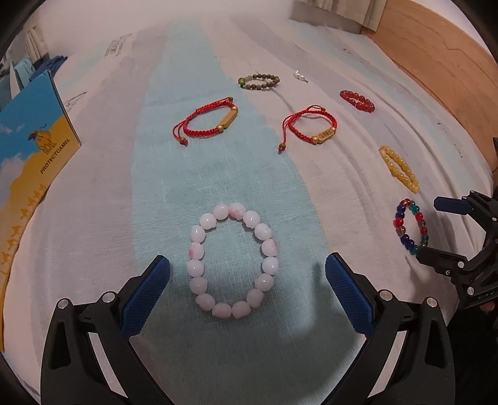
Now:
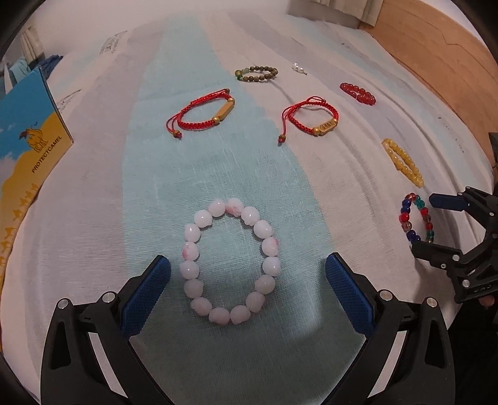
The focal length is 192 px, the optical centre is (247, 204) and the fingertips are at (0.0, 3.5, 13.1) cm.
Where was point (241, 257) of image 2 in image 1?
[242, 257]
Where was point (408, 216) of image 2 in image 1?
[402, 221]
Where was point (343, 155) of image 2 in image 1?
[340, 162]
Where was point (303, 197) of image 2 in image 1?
[301, 202]
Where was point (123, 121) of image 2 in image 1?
[130, 126]
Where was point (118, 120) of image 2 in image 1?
[125, 125]
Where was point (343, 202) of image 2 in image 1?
[339, 207]
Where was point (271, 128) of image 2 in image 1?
[272, 136]
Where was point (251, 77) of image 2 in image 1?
[253, 85]
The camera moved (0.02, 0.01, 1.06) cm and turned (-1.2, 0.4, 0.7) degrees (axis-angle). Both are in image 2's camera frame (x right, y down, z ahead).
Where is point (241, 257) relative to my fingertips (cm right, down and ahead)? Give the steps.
Same point in image 1: (242, 257)
Lens distortion: small
Without the rotation = (242, 257) rotated by (1.2, -0.4, -0.7) degrees = (241, 253)
Parallax in y = 253 - 257 = -4 px, too small to triangulate
Estimated depth: about 11.5 cm
Right of the camera = (x - centre x) * depth / focal length = (241 - 247) * 11.5 / 192 = -0.4 cm
Down from the camera = (y - centre y) * depth / focal length = (257 - 204) * 11.5 / 192 = 3.2 cm
From the fingertips = (right, down, depth) - fingertips = (-0.4, 3.2, 11.5) - (0.0, 3.5, 13.1) = (-0.4, -0.3, -1.6) cm
Would closing now pinch that exact spot? yes
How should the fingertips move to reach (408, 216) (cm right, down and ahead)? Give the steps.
Same point in image 1: (402, 221)
Lens distortion: too large to triangulate
Estimated depth: about 13.6 cm
Right of the camera: about 15.6 cm
Down from the camera: about 1.2 cm
From the fingertips = (right, down, depth) - fingertips = (15.6, 1.2, 13.6) - (0.0, 3.5, 13.1) = (15.6, -2.3, 0.5) cm
Would closing now pinch that exact spot? no
